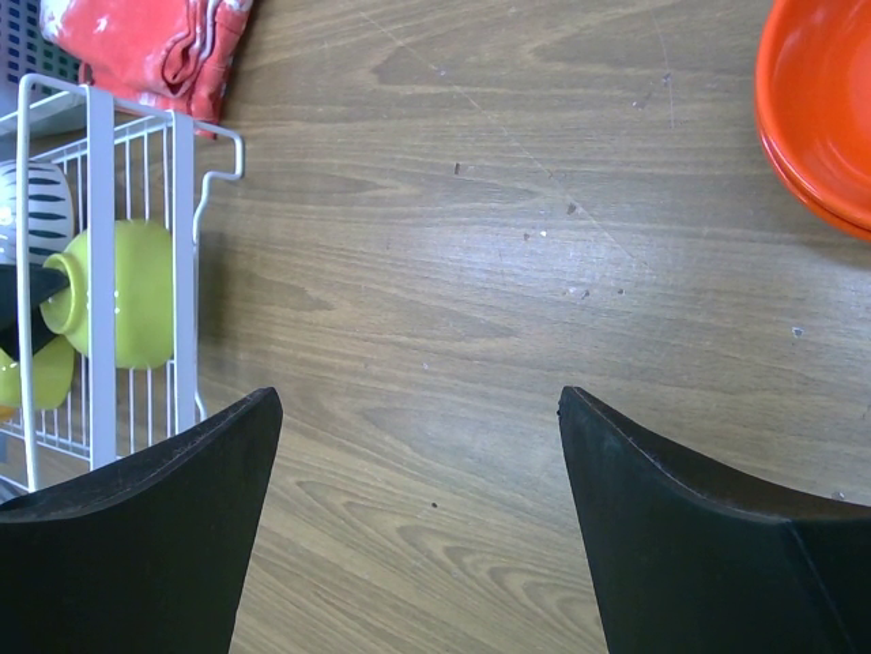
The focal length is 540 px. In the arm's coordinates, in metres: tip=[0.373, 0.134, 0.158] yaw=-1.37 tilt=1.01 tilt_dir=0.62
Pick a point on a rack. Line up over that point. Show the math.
Rack: pixel (110, 418)
Going straight down, the gripper lands at: (582, 370)
Gap right in the picture ≈ -0.263 m
Gap up in the picture ≈ -0.031 m
Picture right, in the arm's axes = (cos(yaw), sin(yaw)) = (cos(-1.37), sin(-1.37)) = (0.199, -0.980)
Picture up, in the arm's axes = (-sin(yaw), cos(yaw)) = (0.980, 0.199)
Move = gap right · picture right + gap up · picture up = -0.263 · (0.199, -0.980) + (-0.031) · (0.980, 0.199) = (-0.083, 0.252) m
New position = tip + move = (0.373, 0.134) + (-0.083, 0.252) = (0.290, 0.386) m
Distance to move = √((-0.083)² + 0.252²) = 0.265 m
Lined up to begin with (within 0.02 m)? 0.265 ≥ 0.02, so no
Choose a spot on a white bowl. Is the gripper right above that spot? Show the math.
White bowl: pixel (49, 203)
Going straight down, the gripper lands at: (582, 370)
Gap right in the picture ≈ -0.421 m
Gap up in the picture ≈ 0.132 m
Picture right, in the arm's axes = (cos(yaw), sin(yaw)) = (cos(-1.37), sin(-1.37)) = (0.199, -0.980)
Picture up, in the arm's axes = (-sin(yaw), cos(yaw)) = (0.980, 0.199)
Move = gap right · picture right + gap up · picture up = -0.421 · (0.199, -0.980) + 0.132 · (0.980, 0.199) = (0.046, 0.439) m
New position = tip + move = (0.373, 0.134) + (0.046, 0.439) = (0.419, 0.573) m
Distance to move = √(0.046² + 0.439²) = 0.441 m
Lined up (within 0.02 m)? 0.441 ≥ 0.02, so no
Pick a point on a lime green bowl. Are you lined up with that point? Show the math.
Lime green bowl: pixel (143, 244)
Going straight down, the gripper lands at: (582, 370)
Gap right in the picture ≈ -0.276 m
Gap up in the picture ≈ 0.082 m
Picture right, in the arm's axes = (cos(yaw), sin(yaw)) = (cos(-1.37), sin(-1.37)) = (0.199, -0.980)
Picture up, in the arm's axes = (-sin(yaw), cos(yaw)) = (0.980, 0.199)
Move = gap right · picture right + gap up · picture up = -0.276 · (0.199, -0.980) + 0.082 · (0.980, 0.199) = (0.025, 0.287) m
New position = tip + move = (0.373, 0.134) + (0.025, 0.287) = (0.398, 0.421) m
Distance to move = √(0.025² + 0.287²) = 0.288 m
Lined up (within 0.02 m)? 0.288 ≥ 0.02, so no
